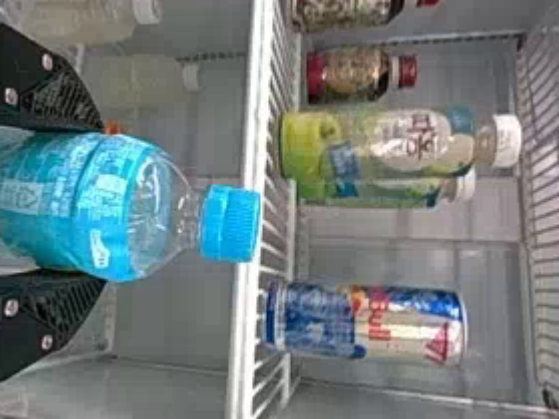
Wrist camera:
**In terms of depth, which comes first from the camera: pixel column 507, row 47 or pixel column 109, row 39?**
Looks like pixel column 109, row 39.

**Distance of pixel column 201, row 113 from the lens?**
It's roughly 684 millimeters from the lens.

**Is the separation between pixel column 381, row 359 and the camera under 500 millimeters?**
yep

**camera to pixel column 463, row 237 distance pls**
Close to 575 millimeters.

**What depth does the camera see pixel column 513, row 183 at?**
575 millimeters.

